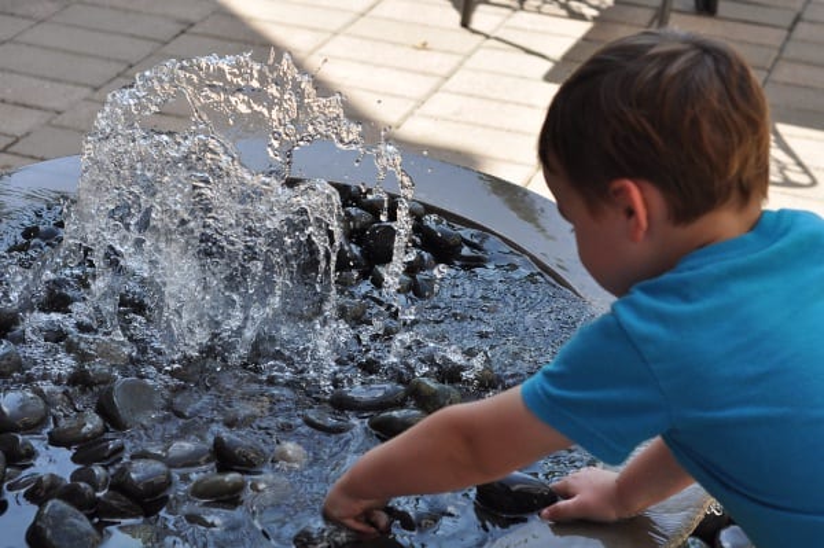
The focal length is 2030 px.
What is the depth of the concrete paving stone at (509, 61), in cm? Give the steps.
Edges: (471, 55), (550, 68)
Real size: about 31.4 cm
Apparent size = sqrt((550 - 471)^2 + (68 - 55)^2) = 80 px
Depth = focal length * real size / apparent size = 2030 * 31.4 / 80 = 796.8 cm
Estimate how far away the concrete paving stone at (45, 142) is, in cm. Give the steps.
Edges: (19, 140), (80, 149)
Real size: about 19.6 cm
Apparent size = sqrt((80 - 19)^2 + (149 - 140)^2) = 62 px
Depth = focal length * real size / apparent size = 2030 * 19.6 / 62 = 641.7 cm
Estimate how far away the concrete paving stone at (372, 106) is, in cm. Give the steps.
Edges: (338, 88), (416, 103)
Real size: about 28.2 cm
Apparent size = sqrt((416 - 338)^2 + (103 - 88)^2) = 79 px
Depth = focal length * real size / apparent size = 2030 * 28.2 / 79 = 724.6 cm
